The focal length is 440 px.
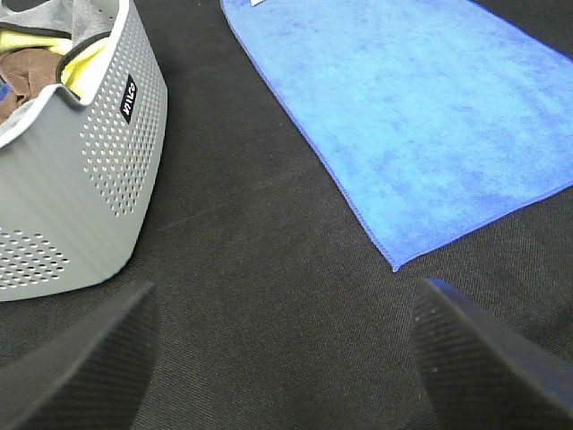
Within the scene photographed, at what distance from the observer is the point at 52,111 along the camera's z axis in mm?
329

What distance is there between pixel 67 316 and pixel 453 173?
40.3 cm

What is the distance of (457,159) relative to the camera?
465 millimetres

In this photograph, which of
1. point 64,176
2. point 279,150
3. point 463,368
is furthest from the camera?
point 279,150

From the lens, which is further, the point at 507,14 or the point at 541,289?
the point at 507,14

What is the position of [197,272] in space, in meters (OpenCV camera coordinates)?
(-0.085, 0.075, 0.428)

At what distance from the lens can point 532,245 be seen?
0.390 m

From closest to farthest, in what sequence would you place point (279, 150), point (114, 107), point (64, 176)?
1. point (64, 176)
2. point (114, 107)
3. point (279, 150)

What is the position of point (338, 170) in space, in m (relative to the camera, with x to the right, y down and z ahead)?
(0.059, -0.027, 0.480)

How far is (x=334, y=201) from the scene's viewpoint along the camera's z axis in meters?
0.456

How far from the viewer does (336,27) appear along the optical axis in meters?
0.657

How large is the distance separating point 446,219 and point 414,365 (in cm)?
14.3

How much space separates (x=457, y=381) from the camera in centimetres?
9.6

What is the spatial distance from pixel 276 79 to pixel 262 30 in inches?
4.98

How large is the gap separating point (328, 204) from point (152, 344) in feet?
1.147

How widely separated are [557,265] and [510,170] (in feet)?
0.357

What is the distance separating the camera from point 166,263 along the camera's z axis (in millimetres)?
440

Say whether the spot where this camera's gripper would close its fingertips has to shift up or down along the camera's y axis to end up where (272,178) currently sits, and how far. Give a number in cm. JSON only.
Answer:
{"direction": "up", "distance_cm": 5.0}

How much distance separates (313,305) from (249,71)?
0.370m

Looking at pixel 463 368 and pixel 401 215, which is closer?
pixel 463 368

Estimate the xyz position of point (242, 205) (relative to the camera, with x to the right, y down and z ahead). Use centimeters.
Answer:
(-4.6, 1.1, 47.2)

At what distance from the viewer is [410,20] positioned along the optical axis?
0.637 metres

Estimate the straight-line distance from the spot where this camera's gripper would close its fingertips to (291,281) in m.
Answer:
0.289

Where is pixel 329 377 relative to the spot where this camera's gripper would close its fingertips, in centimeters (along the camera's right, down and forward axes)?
(3.5, 11.1, 22.7)

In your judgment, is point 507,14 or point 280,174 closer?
point 280,174

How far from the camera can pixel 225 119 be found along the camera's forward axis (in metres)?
0.568

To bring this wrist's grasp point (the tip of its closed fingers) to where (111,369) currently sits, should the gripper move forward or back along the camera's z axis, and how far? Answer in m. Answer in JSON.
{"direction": "back", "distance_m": 0.029}
